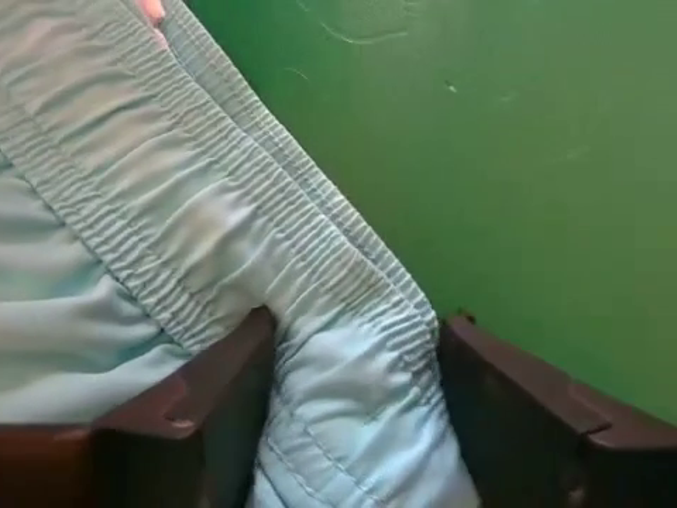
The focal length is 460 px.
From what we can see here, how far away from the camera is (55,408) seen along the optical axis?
0.098m

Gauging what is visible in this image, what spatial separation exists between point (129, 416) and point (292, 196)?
0.066m

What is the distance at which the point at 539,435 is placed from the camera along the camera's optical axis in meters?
0.067

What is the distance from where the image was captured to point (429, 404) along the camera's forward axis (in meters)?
0.100

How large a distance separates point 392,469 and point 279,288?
0.046 m

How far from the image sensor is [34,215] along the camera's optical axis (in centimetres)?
11.0

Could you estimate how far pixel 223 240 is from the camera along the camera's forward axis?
108mm

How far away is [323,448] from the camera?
96 millimetres

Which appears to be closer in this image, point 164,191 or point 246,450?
point 246,450

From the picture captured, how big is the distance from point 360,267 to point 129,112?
72mm

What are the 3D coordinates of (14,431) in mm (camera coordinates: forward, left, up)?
(34, 26, -14)

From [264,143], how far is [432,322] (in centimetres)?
6.0

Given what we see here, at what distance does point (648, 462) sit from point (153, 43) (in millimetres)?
132

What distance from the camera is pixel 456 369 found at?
0.094 m

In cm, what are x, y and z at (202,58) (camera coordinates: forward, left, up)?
(11.9, 3.6, 5.2)

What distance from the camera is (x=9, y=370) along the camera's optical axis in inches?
3.96

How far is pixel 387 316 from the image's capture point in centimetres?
10.5

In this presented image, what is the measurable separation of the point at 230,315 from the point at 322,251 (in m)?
0.026

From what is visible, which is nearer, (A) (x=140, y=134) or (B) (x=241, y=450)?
(B) (x=241, y=450)

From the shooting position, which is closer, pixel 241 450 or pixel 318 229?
pixel 241 450

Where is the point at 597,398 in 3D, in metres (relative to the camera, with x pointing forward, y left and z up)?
(0.069, -0.038, -0.021)
